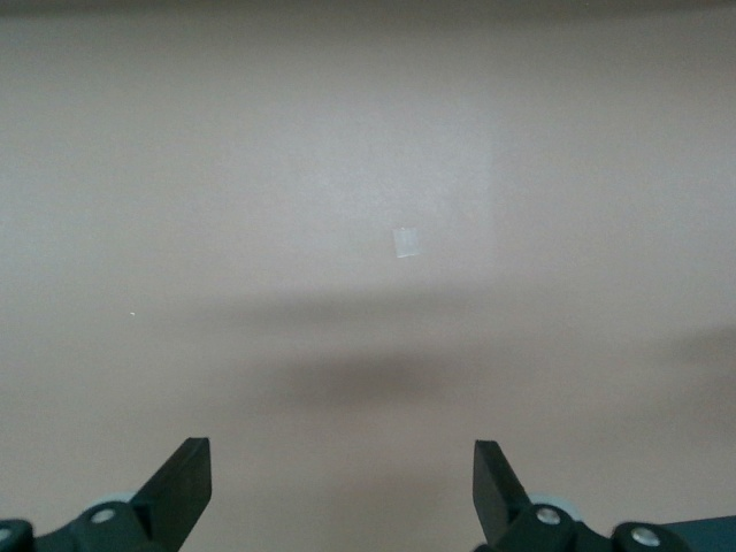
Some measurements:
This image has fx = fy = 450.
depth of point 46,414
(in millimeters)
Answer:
Maybe 492 millimeters.
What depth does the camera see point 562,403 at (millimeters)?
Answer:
Approximately 492 millimeters.
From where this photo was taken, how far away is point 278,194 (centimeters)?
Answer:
The depth is 46.7 centimeters.
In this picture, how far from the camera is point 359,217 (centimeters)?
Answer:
I'd estimate 47.0 centimeters.
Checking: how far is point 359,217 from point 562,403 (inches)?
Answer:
approx 11.9 inches
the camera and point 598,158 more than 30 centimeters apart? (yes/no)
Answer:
yes
